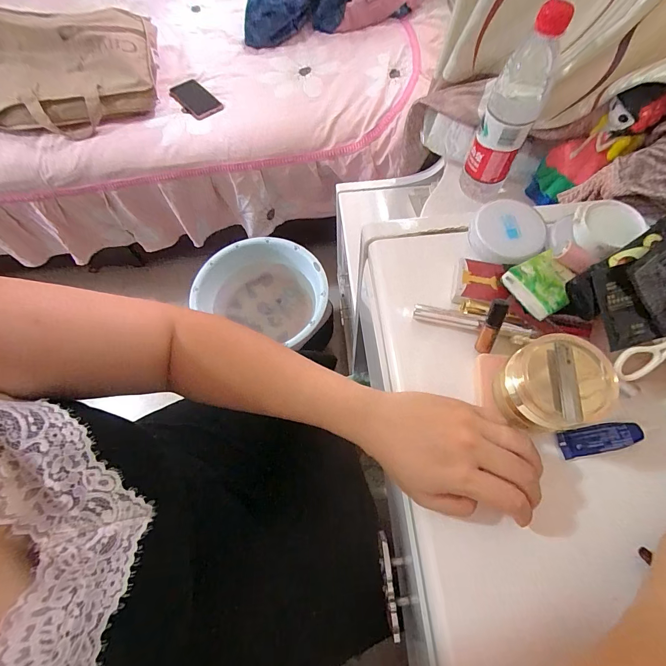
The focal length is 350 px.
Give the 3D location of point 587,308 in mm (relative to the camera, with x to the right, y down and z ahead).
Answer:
(220, -21, 300)

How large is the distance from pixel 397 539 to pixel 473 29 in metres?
0.669

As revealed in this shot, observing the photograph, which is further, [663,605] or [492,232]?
[492,232]

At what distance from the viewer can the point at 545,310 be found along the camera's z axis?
11.97 inches

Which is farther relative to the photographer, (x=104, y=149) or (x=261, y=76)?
(x=261, y=76)

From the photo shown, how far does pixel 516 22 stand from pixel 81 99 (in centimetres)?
87.8

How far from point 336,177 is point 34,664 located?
3.062 feet

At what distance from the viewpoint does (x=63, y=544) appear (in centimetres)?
21.8

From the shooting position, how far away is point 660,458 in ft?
0.955

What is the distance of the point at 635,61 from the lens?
391mm

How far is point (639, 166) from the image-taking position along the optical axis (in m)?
0.375

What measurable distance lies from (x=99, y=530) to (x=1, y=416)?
9.5cm

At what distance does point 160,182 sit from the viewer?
84.0 centimetres

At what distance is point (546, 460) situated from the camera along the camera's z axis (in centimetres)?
29.8

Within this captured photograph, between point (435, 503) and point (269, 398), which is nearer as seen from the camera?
point (435, 503)

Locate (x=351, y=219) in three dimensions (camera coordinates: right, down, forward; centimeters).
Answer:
(4.2, -26.5, 80.9)

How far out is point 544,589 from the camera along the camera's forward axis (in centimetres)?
25.5

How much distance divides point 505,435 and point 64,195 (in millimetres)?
1051

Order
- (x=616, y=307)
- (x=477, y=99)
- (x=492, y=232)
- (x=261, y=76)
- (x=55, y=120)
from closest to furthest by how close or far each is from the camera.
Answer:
(x=616, y=307) → (x=492, y=232) → (x=477, y=99) → (x=55, y=120) → (x=261, y=76)

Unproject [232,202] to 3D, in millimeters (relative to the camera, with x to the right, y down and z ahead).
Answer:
(-261, -340, 904)

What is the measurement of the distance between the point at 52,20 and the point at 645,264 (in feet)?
4.076

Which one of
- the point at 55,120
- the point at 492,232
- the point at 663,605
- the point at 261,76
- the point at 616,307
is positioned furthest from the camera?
the point at 261,76

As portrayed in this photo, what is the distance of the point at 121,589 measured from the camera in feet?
0.706
